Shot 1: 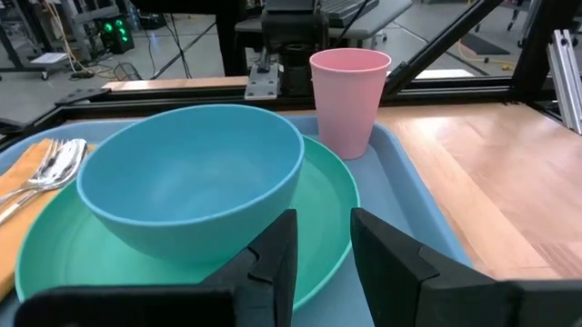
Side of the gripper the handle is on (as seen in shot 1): left
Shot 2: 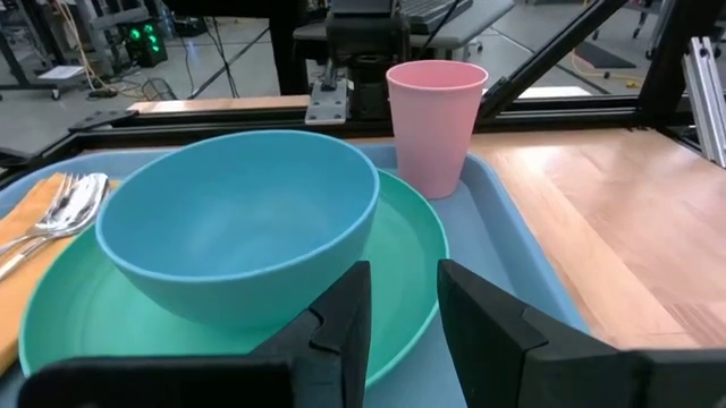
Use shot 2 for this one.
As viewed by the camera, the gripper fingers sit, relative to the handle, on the right.
